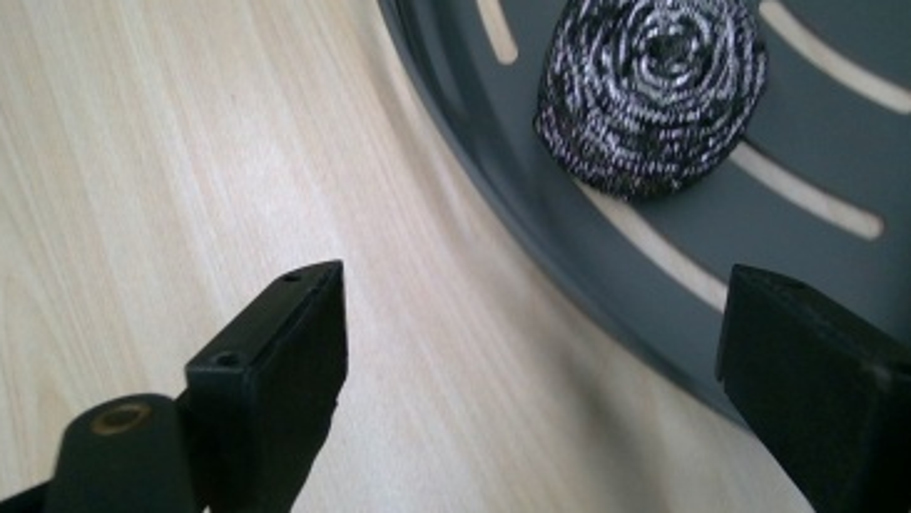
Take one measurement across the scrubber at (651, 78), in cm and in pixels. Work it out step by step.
Actual size ≈ 5.3 cm
Edges: (551, 45), (750, 111)
Apparent size = √((750 − 551)² + (111 − 45)²) = 210 px
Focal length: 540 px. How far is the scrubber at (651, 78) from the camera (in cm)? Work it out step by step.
Distance = focal length × actual size ÷ apparent size = 540 × 5.3 ÷ 210 = 13.6 cm
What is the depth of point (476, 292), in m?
0.174
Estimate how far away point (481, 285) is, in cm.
17.4
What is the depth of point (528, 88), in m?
0.179
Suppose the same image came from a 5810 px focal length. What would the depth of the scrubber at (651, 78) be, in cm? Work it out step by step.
Distance = focal length × actual size ÷ apparent size = 5810 × 5.3 ÷ 210 = 146.6 cm
